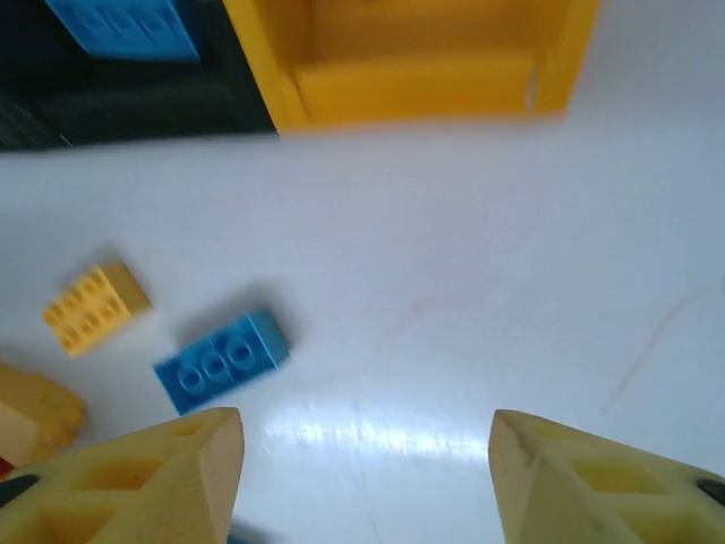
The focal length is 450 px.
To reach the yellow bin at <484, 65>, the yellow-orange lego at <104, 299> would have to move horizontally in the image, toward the right.
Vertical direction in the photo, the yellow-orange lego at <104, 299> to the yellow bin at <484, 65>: up.
